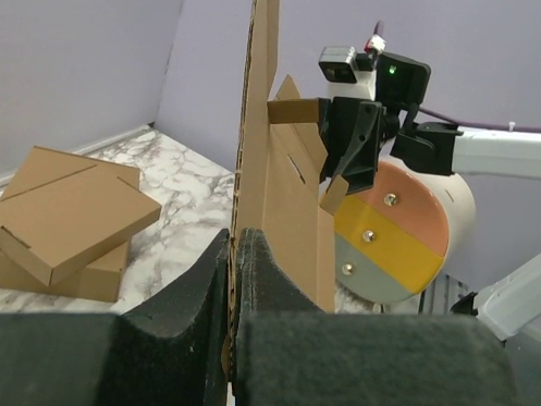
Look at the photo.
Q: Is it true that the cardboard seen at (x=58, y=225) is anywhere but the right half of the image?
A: Yes
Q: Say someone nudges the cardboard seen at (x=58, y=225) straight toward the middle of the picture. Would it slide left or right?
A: Right
